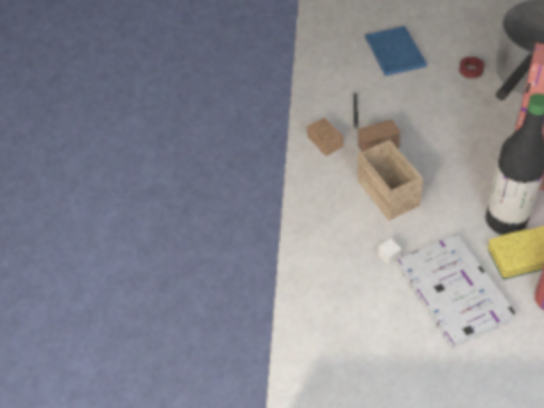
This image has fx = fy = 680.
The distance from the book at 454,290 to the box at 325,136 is 1.3 ft.
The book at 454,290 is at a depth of 3.7 ft.
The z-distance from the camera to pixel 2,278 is 7.4 ft.
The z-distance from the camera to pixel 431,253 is 3.9 ft.
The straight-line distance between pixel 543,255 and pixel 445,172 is 0.8 ft.
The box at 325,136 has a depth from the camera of 4.4 ft.
